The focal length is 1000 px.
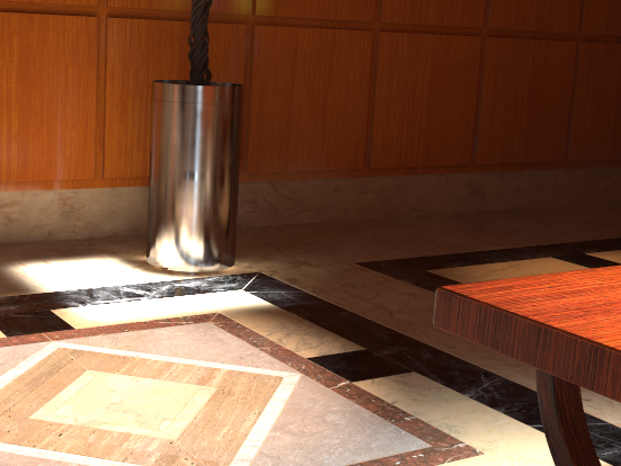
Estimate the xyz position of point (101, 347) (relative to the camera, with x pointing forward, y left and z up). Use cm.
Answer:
(315, 67, -37)

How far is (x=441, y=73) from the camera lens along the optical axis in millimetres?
5749

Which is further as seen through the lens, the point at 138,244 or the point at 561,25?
the point at 561,25

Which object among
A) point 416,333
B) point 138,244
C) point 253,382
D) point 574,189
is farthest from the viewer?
point 574,189

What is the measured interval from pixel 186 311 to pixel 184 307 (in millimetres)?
44

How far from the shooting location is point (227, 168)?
4.19 m

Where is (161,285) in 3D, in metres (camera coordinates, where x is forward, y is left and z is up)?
(3.95, 0.59, -0.21)

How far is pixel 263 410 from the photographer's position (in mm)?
2733

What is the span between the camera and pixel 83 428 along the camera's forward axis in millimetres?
2514

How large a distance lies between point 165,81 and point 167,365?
1.71 metres

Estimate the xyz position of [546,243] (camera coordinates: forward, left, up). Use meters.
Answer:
(5.31, -1.22, -0.05)

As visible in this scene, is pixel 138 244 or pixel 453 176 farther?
pixel 453 176

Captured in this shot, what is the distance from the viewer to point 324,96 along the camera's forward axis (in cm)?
531

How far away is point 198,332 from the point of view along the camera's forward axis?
3.38 metres

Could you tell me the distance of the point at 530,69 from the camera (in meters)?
6.14

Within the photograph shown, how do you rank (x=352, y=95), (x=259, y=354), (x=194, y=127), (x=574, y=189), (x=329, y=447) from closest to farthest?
(x=329, y=447)
(x=259, y=354)
(x=194, y=127)
(x=352, y=95)
(x=574, y=189)

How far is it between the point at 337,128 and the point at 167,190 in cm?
151

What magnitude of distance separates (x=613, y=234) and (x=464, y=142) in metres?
0.98

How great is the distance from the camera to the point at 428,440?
2.61 m

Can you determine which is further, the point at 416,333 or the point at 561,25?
the point at 561,25

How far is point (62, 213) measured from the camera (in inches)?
182

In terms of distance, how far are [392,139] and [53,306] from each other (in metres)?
2.63

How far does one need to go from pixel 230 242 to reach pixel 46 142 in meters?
0.99
